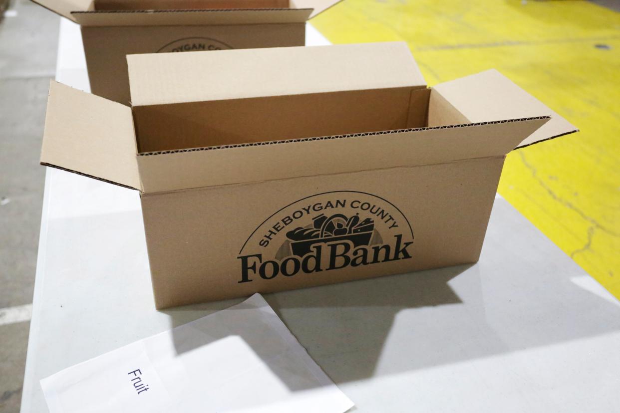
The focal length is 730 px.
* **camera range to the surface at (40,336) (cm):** 77
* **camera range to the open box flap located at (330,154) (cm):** 76
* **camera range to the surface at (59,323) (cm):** 78
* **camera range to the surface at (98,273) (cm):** 85
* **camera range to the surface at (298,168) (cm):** 76
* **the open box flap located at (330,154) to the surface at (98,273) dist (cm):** 31
